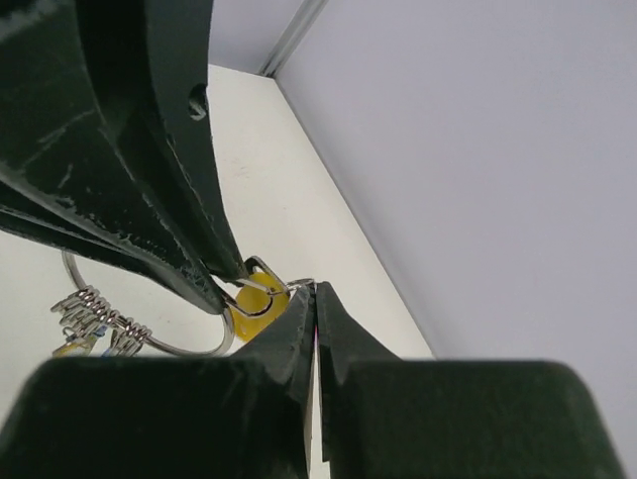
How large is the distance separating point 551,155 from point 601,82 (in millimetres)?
111

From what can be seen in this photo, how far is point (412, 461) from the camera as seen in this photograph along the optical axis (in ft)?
0.097

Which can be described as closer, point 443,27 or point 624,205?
point 624,205

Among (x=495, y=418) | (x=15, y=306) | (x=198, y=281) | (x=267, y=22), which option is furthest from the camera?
(x=267, y=22)

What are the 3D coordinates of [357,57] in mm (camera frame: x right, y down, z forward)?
(80, -368, 792)

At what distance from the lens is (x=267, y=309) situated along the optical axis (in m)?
0.142

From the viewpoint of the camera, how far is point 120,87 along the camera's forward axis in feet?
0.252

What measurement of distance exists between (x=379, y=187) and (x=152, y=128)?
28.81 inches

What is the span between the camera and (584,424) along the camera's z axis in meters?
0.031

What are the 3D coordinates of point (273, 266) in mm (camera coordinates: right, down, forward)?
(-69, 41, 600)

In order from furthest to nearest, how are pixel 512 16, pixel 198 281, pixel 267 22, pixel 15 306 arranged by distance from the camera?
pixel 267 22, pixel 512 16, pixel 15 306, pixel 198 281

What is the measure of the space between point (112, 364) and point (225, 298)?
0.111 metres

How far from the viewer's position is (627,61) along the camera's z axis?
20.60 inches

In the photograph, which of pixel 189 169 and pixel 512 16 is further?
pixel 512 16

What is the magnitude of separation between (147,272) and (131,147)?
0.063 m

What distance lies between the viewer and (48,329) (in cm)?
37.5

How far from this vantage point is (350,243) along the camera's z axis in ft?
2.488

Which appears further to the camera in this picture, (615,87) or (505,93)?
(505,93)

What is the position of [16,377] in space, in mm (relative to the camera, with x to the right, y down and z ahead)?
(-264, 121, 341)

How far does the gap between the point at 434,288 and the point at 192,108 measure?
707 millimetres

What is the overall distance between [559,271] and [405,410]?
68.4cm

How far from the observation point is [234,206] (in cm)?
61.7

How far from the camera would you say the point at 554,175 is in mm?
595
